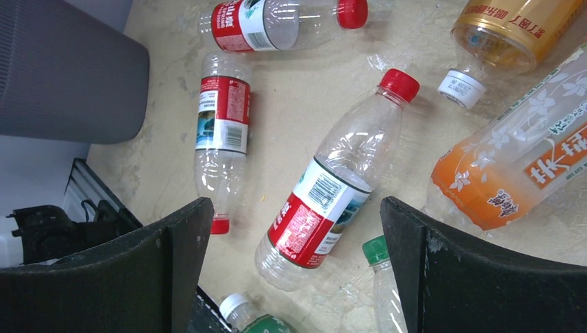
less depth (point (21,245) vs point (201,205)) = point (201,205)
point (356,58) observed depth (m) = 0.32
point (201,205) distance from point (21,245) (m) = 0.46
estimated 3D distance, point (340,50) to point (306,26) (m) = 0.05
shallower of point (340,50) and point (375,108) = point (375,108)
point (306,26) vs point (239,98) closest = point (306,26)
